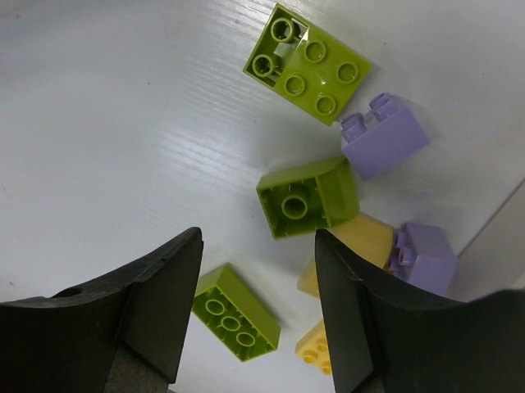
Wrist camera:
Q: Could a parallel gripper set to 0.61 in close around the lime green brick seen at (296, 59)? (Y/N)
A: N
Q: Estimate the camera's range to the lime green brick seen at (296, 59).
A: Close to 136 mm.
